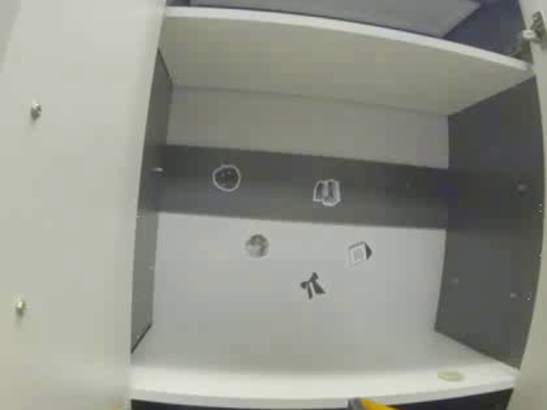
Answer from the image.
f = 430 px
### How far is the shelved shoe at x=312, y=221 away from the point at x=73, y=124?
not in this picture

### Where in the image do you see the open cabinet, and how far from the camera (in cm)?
x=327, y=60, 51.1 centimetres

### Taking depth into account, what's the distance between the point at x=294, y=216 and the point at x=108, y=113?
38.8 centimetres

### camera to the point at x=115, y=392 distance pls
31.3 centimetres

